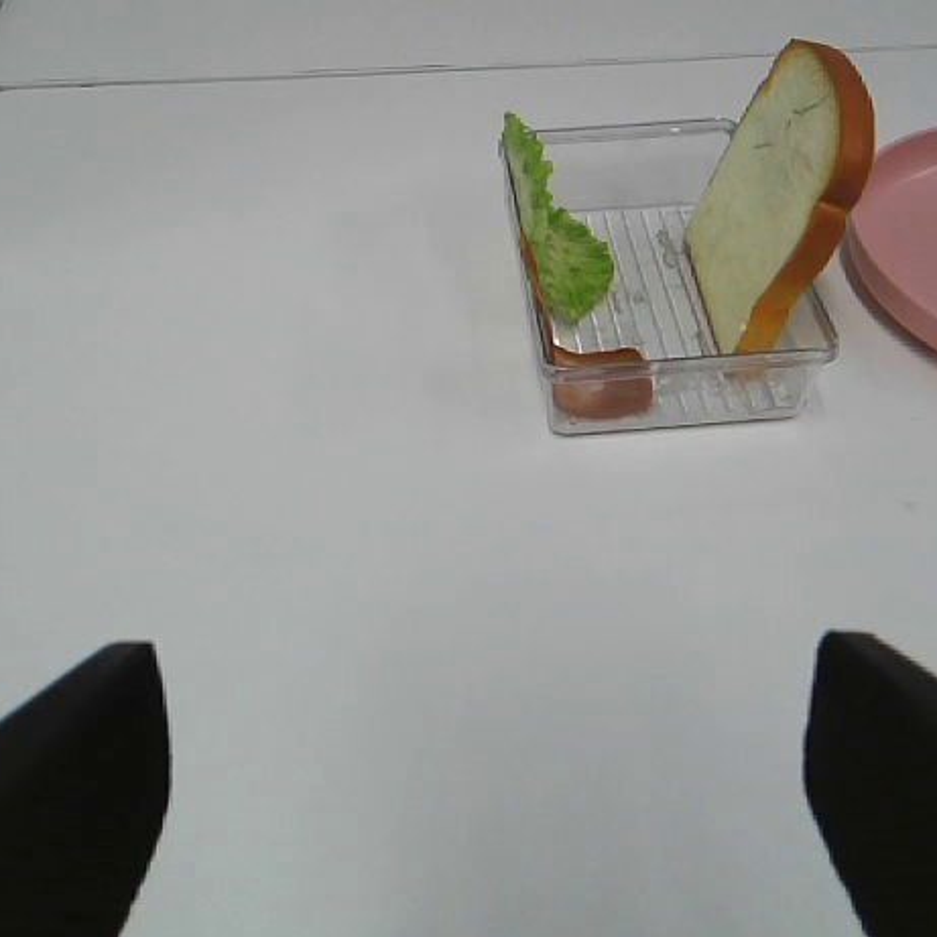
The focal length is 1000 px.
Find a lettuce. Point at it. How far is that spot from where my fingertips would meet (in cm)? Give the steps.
Where the fingertips would meet: pixel (483, 707), depth ≈ 12.1 cm
Lettuce: pixel (576, 265), depth ≈ 50.6 cm
Forward = object depth - fingertip depth = 50.6 - 12.1 = 38.5 cm
Right of the fingertips ≈ 4.7 cm
Down from the fingertips ≈ -12.2 cm
Distance = √(forward² + right² + down²) = √(38.5² + 4.7² + (-12.2)²) = 40.7 cm
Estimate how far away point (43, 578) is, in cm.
42.3
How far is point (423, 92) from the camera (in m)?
0.676
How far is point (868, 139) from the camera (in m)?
0.419
